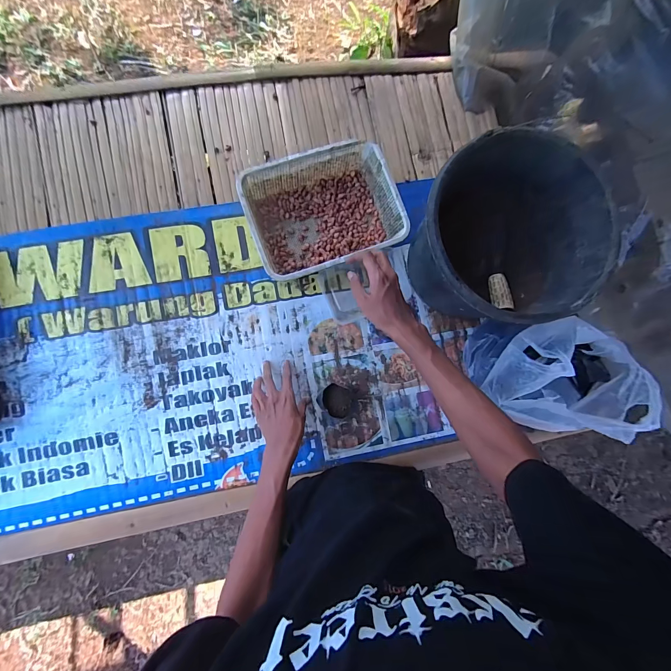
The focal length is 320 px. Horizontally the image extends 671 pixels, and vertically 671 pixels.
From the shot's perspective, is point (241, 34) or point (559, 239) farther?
point (241, 34)

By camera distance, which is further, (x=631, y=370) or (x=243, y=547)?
(x=631, y=370)

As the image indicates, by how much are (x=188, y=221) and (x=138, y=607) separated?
1421 mm

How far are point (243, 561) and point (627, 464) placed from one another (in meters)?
1.782

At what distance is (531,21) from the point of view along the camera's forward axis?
0.704 m

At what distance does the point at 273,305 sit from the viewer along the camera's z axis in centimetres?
64.9

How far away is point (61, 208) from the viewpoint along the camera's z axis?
617 mm

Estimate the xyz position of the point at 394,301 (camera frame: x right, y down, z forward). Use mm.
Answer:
(88, -51, 495)

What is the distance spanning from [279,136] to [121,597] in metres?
1.615

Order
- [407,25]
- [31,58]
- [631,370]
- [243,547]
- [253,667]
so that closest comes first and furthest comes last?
[253,667], [243,547], [631,370], [407,25], [31,58]

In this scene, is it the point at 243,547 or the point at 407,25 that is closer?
the point at 243,547

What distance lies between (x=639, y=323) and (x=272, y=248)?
3.086ft

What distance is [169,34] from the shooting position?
1.517 meters

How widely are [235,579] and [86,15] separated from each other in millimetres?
2277

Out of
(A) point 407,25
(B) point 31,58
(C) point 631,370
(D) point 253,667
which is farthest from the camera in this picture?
(B) point 31,58

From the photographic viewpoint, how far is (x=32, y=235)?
603mm

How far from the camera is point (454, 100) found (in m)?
0.743

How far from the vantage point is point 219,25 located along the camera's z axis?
153.7 centimetres

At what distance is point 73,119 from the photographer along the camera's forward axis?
2.060ft

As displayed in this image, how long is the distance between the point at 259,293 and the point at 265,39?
61.39 inches

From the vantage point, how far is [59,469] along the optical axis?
0.570 meters

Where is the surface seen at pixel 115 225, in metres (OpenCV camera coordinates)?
(-0.435, -0.214, 0.618)

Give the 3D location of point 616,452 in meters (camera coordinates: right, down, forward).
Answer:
(1.225, 0.516, 1.463)
